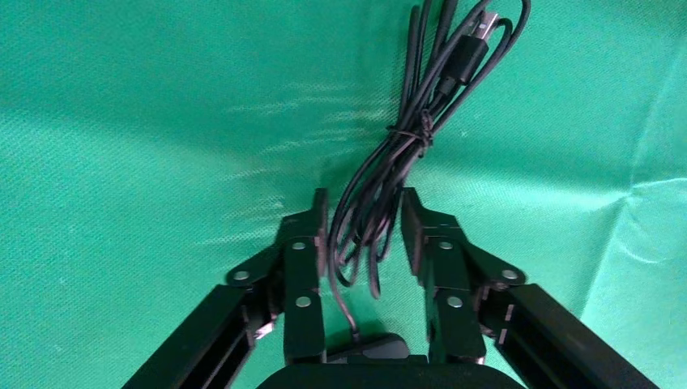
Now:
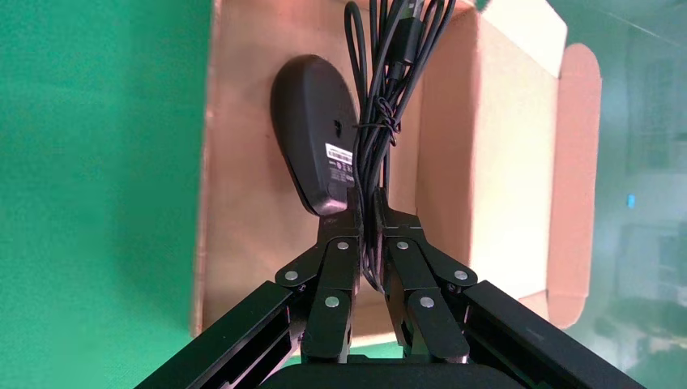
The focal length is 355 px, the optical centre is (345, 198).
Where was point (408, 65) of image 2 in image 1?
moved
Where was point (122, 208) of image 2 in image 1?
out of view
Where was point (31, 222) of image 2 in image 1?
out of view
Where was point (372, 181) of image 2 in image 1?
moved
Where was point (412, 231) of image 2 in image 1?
on the gripper
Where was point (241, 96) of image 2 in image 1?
out of view
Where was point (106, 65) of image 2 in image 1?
out of view
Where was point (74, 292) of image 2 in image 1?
out of view
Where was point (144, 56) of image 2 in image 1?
out of view
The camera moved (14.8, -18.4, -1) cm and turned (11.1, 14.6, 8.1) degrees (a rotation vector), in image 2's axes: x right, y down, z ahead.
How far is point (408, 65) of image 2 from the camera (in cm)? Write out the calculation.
Match in image 1: it moved, so can't triangulate
Estimated depth ~ 13.3 cm
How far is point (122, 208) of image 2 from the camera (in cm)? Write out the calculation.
Match in image 1: out of view, so can't triangulate
Estimated depth ~ 18.6 cm
